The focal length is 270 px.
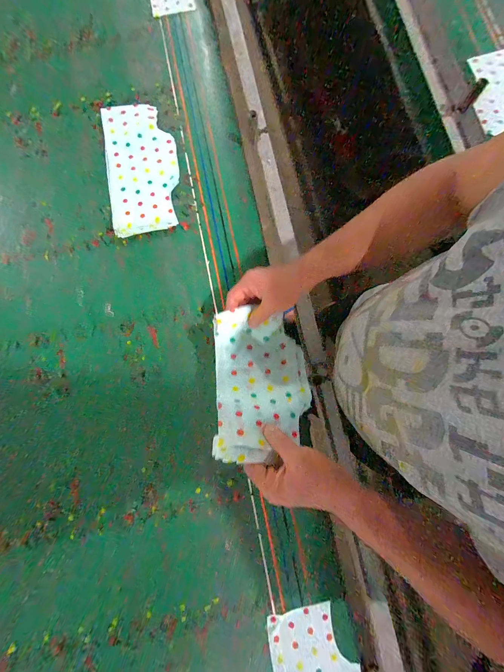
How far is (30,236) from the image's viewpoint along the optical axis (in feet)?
1.892

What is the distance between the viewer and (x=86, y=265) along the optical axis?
1.848 feet

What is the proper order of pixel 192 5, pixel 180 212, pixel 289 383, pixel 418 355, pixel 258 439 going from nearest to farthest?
pixel 418 355 < pixel 258 439 < pixel 289 383 < pixel 180 212 < pixel 192 5

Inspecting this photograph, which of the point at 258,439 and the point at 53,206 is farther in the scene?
the point at 53,206

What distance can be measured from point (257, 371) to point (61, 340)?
411 mm

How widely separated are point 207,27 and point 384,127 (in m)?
0.507

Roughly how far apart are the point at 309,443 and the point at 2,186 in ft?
2.706

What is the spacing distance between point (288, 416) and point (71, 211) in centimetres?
62.0

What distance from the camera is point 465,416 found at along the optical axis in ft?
0.769

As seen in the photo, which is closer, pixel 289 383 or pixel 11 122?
pixel 289 383

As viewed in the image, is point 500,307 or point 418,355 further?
point 418,355

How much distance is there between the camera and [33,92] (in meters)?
0.614

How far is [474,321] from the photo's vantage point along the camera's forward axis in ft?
0.739

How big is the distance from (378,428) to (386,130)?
30.44 inches

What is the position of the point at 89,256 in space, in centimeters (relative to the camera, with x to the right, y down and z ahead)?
(-33.9, -16.6, 56.5)

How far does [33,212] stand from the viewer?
1.919ft

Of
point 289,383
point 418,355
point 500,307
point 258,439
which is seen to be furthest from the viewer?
point 289,383

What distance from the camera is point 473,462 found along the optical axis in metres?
0.235

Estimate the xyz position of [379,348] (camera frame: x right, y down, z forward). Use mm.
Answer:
(157, 15, 334)

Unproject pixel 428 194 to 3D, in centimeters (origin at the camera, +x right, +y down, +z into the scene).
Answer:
(22.8, -18.3, 35.0)

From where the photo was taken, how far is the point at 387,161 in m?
0.761

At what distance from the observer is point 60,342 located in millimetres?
549

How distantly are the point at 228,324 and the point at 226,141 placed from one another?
0.470 m
